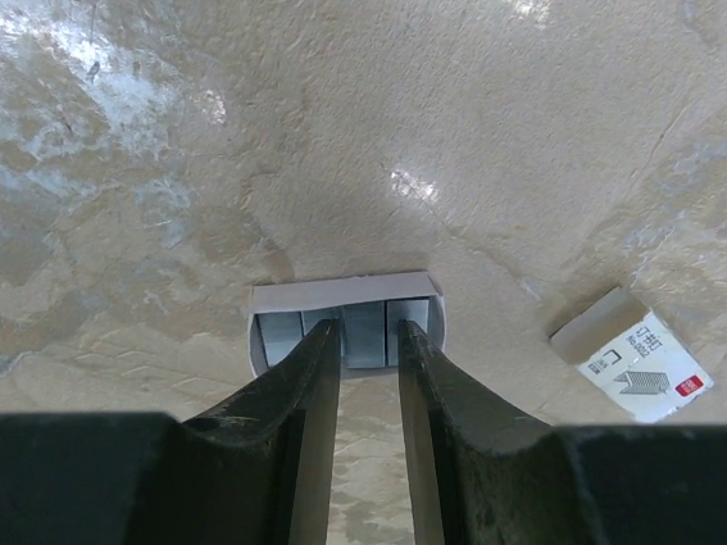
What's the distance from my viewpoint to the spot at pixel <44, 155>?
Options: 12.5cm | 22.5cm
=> 12.5cm
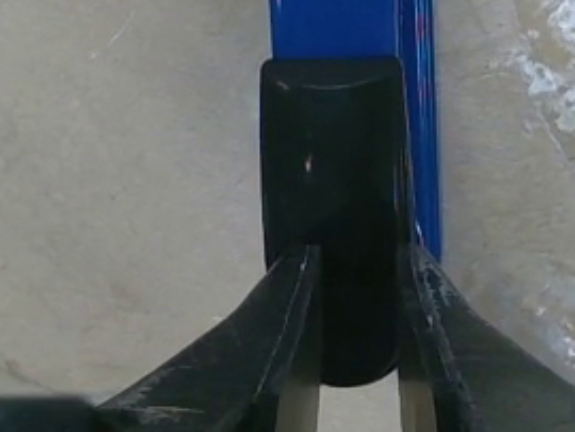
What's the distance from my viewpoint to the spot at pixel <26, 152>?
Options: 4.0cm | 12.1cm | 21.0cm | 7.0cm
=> 21.0cm
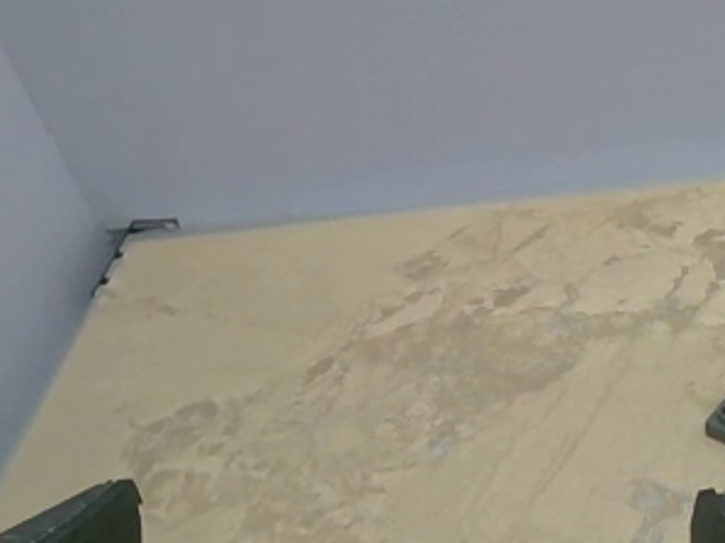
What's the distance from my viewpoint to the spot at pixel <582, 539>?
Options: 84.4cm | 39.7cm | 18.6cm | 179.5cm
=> 39.7cm
